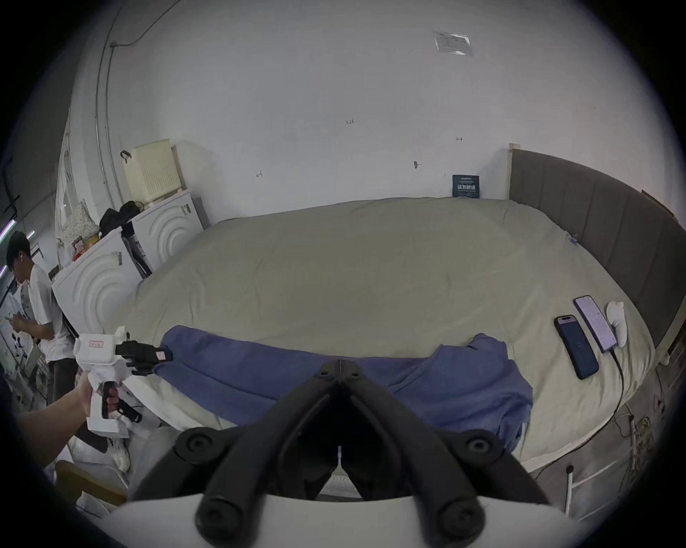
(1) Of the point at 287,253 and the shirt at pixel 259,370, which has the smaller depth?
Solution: the shirt at pixel 259,370
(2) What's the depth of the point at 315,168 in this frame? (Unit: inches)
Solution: 43.2 inches
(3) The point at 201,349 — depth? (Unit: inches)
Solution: 13.1 inches
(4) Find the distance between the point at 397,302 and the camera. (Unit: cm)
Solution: 39.7 centimetres
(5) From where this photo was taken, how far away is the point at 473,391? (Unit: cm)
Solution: 18.1 centimetres
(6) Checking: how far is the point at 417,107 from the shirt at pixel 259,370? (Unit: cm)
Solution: 128.3 centimetres
